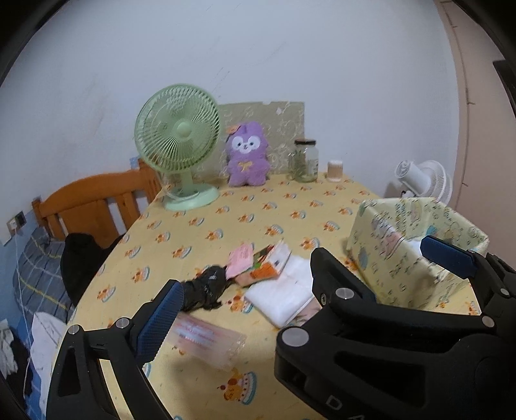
[request] To put the green desk fan at the image centre by sliding the object itself, should it move right or left?
[reply] right
[request] If you faced the camera, which of your ears, left or right, would be farther from the green desk fan?
[reply] left
